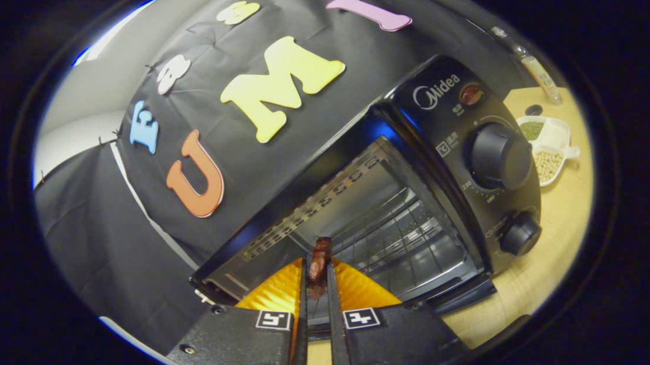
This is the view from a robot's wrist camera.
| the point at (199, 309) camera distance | 20.8 inches |
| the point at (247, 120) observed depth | 20.4 inches |
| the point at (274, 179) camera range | 21.2 inches |
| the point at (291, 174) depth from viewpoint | 20.7 inches |
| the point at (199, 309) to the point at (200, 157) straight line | 30.5 inches |
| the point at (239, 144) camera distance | 21.1 inches |
